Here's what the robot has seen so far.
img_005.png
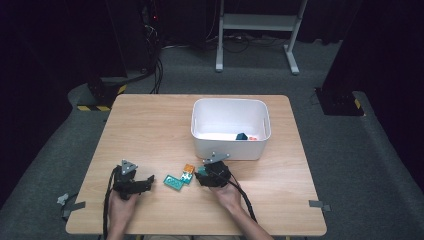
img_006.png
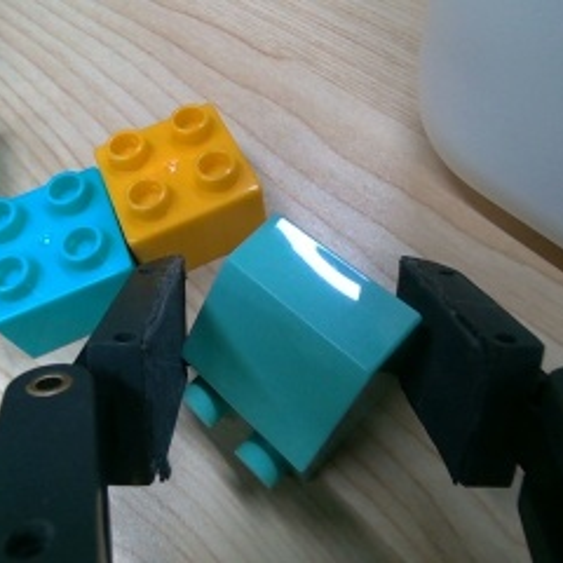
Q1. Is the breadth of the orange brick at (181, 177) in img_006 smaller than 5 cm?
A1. Yes.

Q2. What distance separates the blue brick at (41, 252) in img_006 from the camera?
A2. 11.0 cm, roughly.

